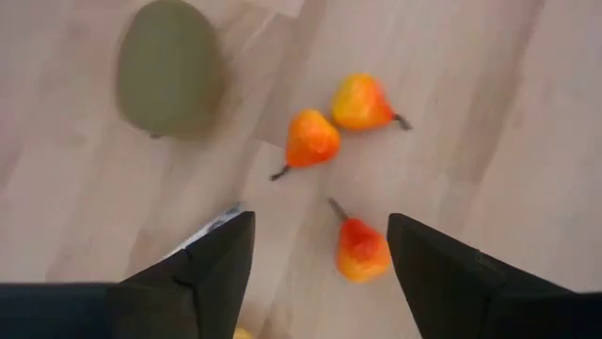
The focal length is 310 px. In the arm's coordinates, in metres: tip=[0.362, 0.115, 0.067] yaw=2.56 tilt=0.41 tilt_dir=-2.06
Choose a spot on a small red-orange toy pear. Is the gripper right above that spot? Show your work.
Small red-orange toy pear: pixel (314, 137)
Going straight down, the gripper lands at: (321, 209)
Gap right in the picture ≈ -0.004 m
Gap up in the picture ≈ 0.039 m
Picture right, in the arm's axes = (cos(yaw), sin(yaw)) = (cos(2.56), sin(2.56)) = (-0.836, 0.549)
Picture up, in the arm's axes = (-sin(yaw), cos(yaw)) = (-0.549, -0.836)
Move = gap right × picture right + gap up × picture up = -0.004 × (-0.836, 0.549) + 0.039 × (-0.549, -0.836) = (-0.018, -0.035) m
New position = tip + move = (0.362, 0.115) + (-0.018, -0.035) = (0.344, 0.080) m
Distance to move = √((-0.018)² + (-0.035)²) = 0.039 m
Lined up (within 0.02 m)? 0.039 ≥ 0.02, so no
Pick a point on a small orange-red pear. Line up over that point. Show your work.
Small orange-red pear: pixel (362, 111)
Going straight down, the gripper lands at: (321, 209)
Gap right in the picture ≈ 0.021 m
Gap up in the picture ≈ 0.053 m
Picture right, in the arm's axes = (cos(yaw), sin(yaw)) = (cos(2.56), sin(2.56)) = (-0.836, 0.549)
Picture up, in the arm's axes = (-sin(yaw), cos(yaw)) = (-0.549, -0.836)
Move = gap right × picture right + gap up × picture up = 0.021 × (-0.836, 0.549) + 0.053 × (-0.549, -0.836) = (-0.047, -0.033) m
New position = tip + move = (0.362, 0.115) + (-0.047, -0.033) = (0.315, 0.082) m
Distance to move = √((-0.047)² + (-0.033)²) = 0.057 m
Lined up before the move (within 0.02 m)? 0.057 ≥ 0.02, so no
